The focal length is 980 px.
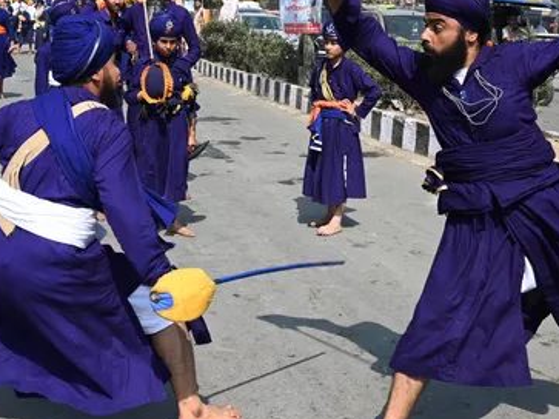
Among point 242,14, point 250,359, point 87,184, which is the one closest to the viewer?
point 87,184

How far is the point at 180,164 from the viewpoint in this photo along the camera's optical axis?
7.31 meters

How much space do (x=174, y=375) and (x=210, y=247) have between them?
320 cm

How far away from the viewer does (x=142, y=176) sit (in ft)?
23.5

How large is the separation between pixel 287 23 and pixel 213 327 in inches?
454

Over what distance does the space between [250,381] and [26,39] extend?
1197 inches

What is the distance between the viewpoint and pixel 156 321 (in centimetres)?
366

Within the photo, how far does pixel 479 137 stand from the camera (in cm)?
360

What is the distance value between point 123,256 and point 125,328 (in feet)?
0.91

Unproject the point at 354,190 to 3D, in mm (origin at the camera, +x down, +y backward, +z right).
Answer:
(-150, -7596, 588)

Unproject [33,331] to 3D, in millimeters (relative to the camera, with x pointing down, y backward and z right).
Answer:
(450, -3646, -905)

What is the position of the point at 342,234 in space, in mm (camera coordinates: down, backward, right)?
(192, -7383, 478)

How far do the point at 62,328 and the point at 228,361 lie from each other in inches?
51.7

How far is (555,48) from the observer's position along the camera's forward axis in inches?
141

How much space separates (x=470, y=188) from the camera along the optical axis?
3.60 metres

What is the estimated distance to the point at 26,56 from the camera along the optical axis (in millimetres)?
29397

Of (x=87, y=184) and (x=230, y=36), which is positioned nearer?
(x=87, y=184)

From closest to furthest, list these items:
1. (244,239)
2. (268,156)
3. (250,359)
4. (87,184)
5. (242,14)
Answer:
(87,184) < (250,359) < (244,239) < (268,156) < (242,14)

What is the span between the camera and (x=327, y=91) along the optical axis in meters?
7.60

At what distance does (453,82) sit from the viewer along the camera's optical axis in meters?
3.61

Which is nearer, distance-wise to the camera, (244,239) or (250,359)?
(250,359)

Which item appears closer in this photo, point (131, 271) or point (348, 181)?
point (131, 271)

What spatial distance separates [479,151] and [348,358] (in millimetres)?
1568
